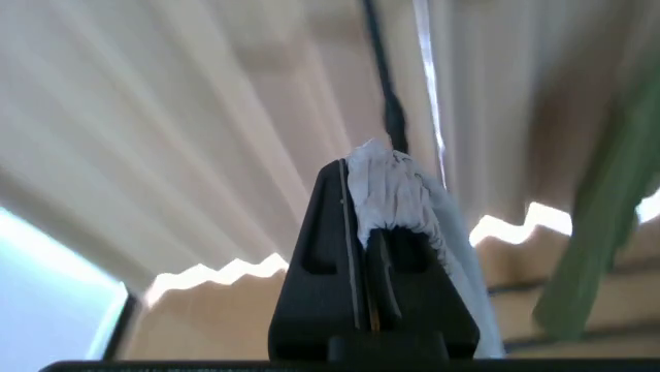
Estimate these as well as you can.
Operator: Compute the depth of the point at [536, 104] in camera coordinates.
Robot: Looks like 0.694 meters.
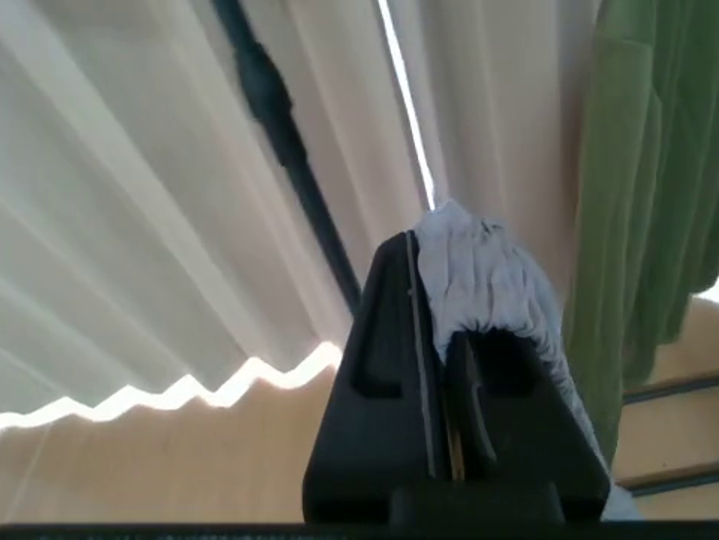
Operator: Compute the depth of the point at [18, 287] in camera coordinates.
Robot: Looks like 0.835 meters.
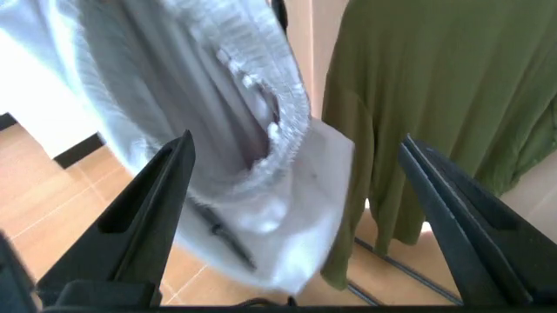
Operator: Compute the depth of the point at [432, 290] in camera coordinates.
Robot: Looks like 0.853 meters.
